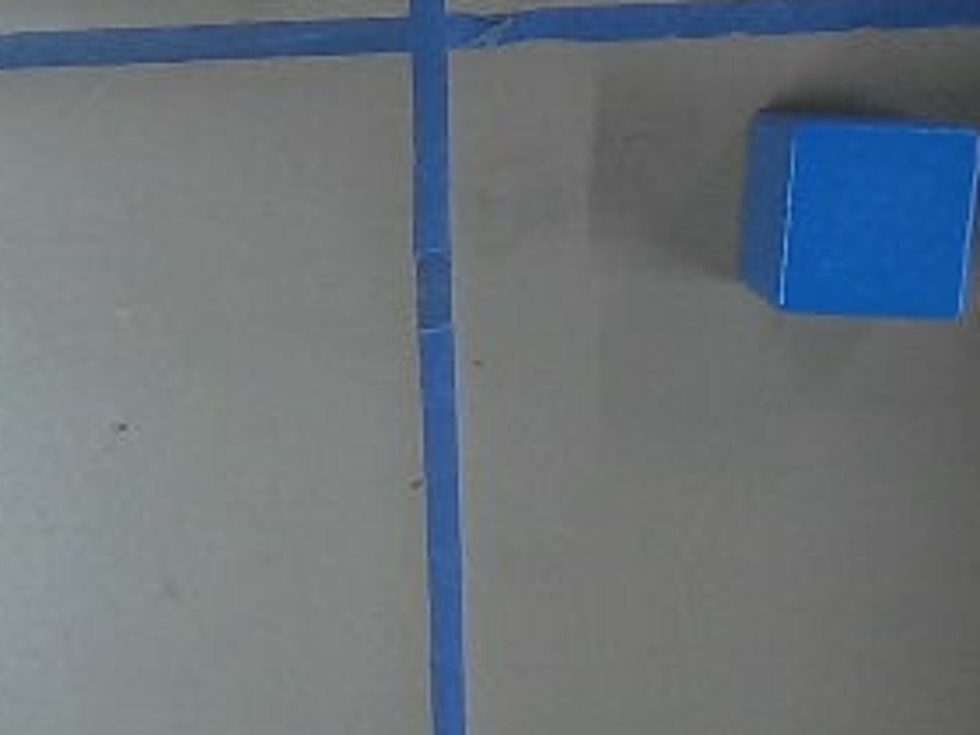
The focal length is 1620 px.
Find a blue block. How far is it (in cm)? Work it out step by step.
Position in the image: (859, 204)
Endpoints: (748, 209), (975, 227)
Apparent span = √((975 − 748)² + (227 − 209)²) = 228 px
Physical span ≈ 5.9 cm
Depth = focal length × physical span / apparent span = 1620 × 5.9 / 228 = 41.9 cm
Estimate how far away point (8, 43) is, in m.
0.453
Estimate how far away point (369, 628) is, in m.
0.491
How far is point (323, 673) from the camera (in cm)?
49.4
